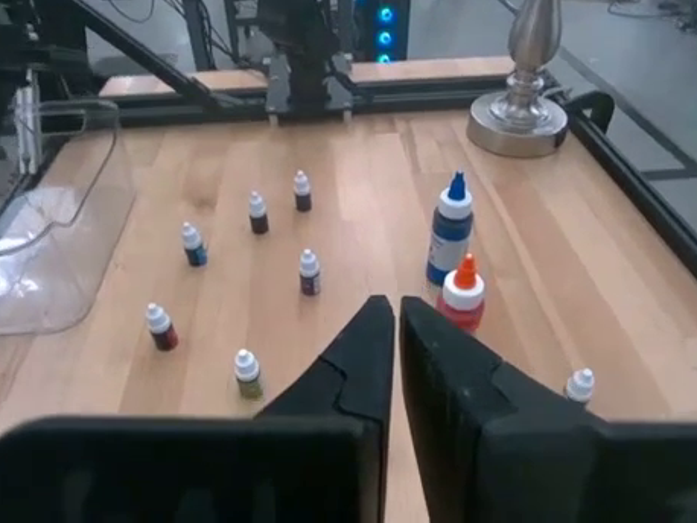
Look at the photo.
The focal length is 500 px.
Measured along the approach axis, the fingertips are short of the small blue-tipped bottle at <455, 206> by 307 mm.
With the gripper as reference, the small blue-tipped bottle at <455, 206> sits to the right.
The side-to-side move that centers the gripper on the tiny bottle at <245, 362> is 86 mm to the left.
The distance from the camera to the tiny bottle at <245, 362> is 366 mm.
To point right at the tiny bottle at <245, 362>, the image-frame shift for the gripper is down.
